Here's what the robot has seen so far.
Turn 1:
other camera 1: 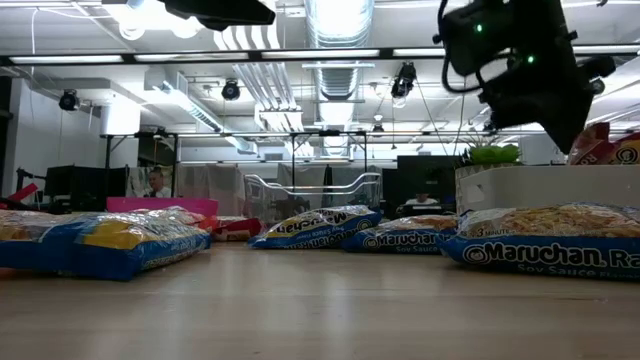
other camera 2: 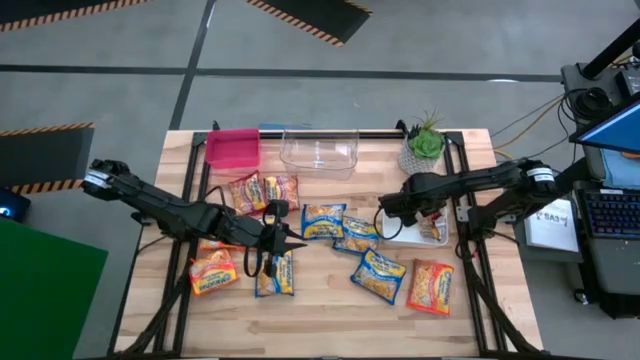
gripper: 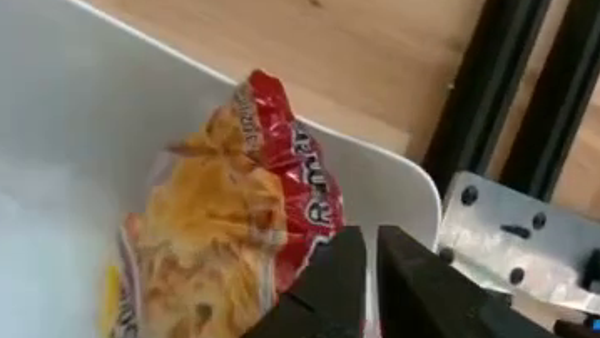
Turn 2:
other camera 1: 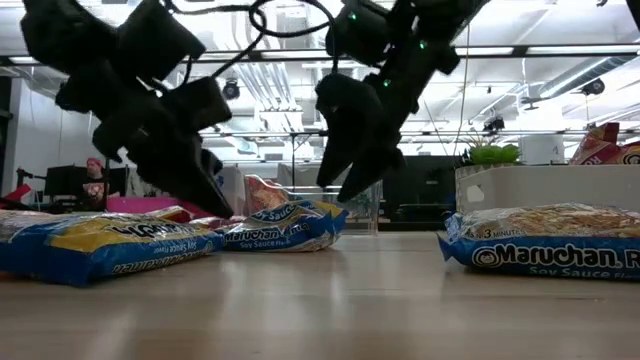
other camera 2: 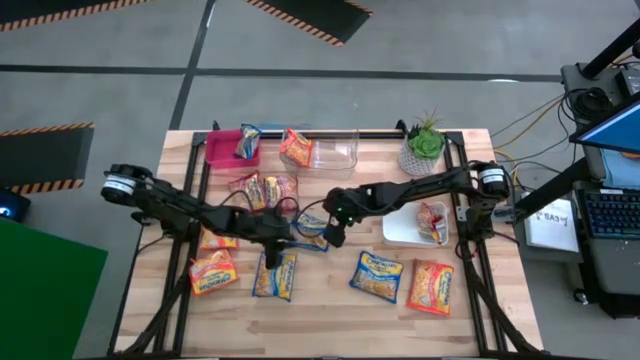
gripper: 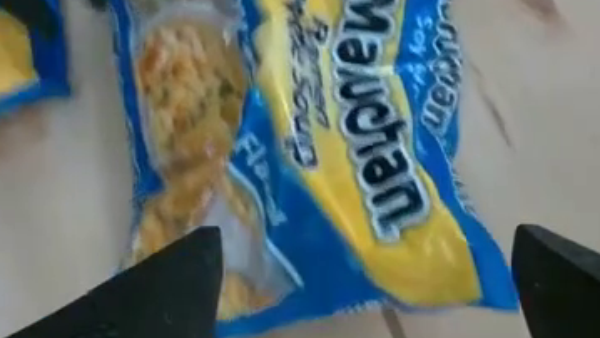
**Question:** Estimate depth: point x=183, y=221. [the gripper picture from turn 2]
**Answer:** 14.8 cm

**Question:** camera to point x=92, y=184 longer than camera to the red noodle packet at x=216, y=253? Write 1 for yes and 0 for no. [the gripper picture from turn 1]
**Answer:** 1

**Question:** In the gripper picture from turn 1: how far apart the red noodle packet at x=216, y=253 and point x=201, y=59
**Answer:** 9.1 cm

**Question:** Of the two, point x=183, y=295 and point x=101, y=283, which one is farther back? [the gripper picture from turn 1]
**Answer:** point x=101, y=283

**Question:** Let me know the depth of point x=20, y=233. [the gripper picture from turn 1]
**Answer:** 18.9 cm

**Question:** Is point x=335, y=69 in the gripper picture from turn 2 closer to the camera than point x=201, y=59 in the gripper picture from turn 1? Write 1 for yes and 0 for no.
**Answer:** 1

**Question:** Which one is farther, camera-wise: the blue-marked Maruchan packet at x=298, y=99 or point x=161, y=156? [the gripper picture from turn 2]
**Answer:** point x=161, y=156

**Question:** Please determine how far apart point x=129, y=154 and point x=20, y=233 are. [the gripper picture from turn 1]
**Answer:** 4.4 cm

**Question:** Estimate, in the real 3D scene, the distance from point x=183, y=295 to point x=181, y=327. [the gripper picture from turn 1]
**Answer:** 0.8 cm

